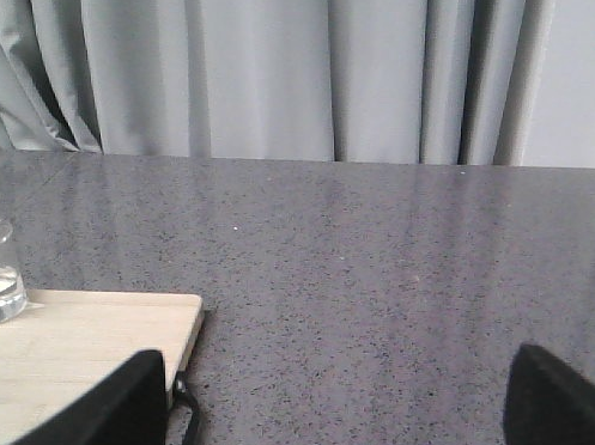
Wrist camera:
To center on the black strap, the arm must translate left.
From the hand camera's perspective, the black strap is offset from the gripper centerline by 6.1 in down.
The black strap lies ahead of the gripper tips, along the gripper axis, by 8.0 in.
